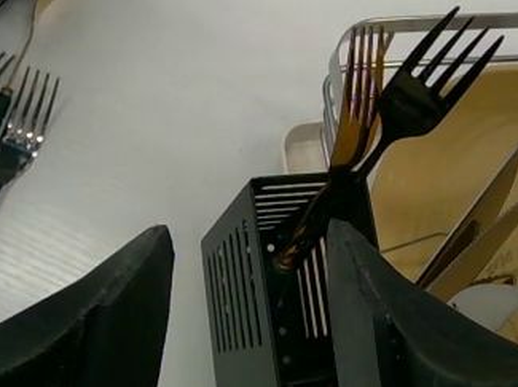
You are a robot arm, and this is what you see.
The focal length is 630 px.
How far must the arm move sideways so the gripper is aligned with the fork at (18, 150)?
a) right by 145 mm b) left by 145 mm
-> b
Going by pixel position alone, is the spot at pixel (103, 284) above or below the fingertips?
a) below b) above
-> a
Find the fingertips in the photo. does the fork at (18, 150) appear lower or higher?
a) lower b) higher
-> b
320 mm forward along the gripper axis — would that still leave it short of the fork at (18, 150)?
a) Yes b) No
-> b
